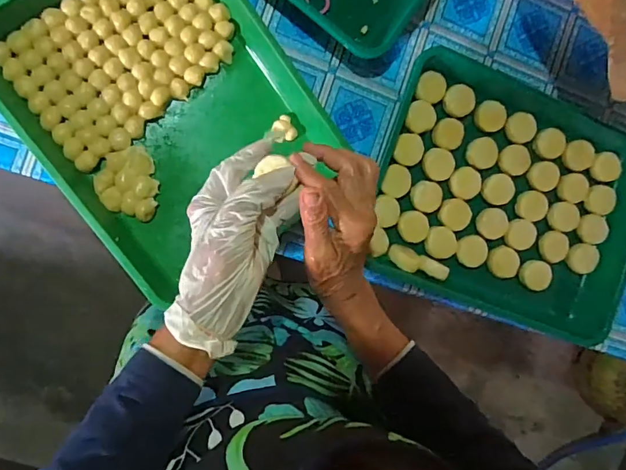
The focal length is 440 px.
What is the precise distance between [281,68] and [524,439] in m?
1.448

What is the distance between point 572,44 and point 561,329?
37.8cm

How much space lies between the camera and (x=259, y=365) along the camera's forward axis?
0.474 meters

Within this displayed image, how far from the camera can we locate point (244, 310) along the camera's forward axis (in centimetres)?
37.2

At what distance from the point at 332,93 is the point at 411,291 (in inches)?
10.57

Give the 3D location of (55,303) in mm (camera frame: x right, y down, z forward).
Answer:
(-718, 187, 1225)

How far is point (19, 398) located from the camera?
1.206 meters

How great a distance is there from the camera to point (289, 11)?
511mm

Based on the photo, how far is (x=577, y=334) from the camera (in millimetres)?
594

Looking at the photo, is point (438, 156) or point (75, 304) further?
point (75, 304)

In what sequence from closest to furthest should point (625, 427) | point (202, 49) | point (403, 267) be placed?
point (202, 49) → point (403, 267) → point (625, 427)

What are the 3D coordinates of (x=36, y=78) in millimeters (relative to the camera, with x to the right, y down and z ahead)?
(-297, -168, 449)

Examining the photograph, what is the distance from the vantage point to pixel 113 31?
45.9cm

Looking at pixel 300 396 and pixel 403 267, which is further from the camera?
pixel 403 267

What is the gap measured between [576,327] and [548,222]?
137 mm

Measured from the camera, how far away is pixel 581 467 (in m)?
1.639

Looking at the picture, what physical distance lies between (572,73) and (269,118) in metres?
0.419

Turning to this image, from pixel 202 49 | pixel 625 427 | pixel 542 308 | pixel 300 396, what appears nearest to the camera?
pixel 300 396

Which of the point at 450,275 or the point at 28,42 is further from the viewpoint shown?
the point at 450,275

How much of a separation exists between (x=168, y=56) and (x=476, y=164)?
394 mm

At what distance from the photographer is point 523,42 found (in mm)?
581

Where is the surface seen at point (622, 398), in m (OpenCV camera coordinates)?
(0.864, 0.449, 1.336)

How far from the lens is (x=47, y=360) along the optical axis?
4.043ft
